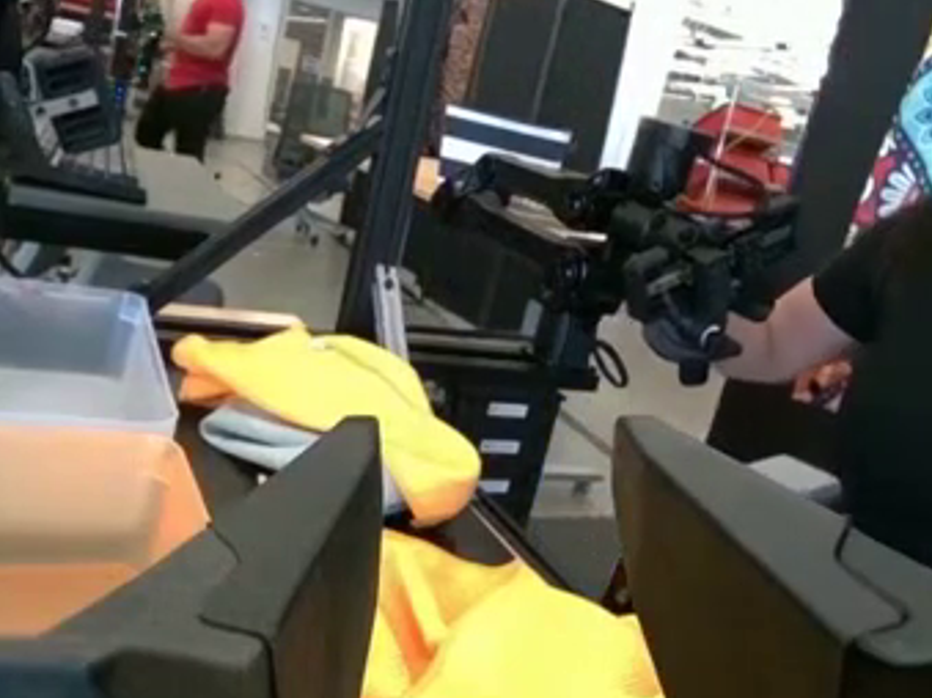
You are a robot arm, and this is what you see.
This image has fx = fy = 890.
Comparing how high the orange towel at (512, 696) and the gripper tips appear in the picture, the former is lower.
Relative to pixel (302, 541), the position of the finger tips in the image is higher.
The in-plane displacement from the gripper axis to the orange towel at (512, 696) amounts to 2.5 centimetres to the right and 20.6 centimetres down.
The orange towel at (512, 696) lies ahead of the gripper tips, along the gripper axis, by 17.3 centimetres.
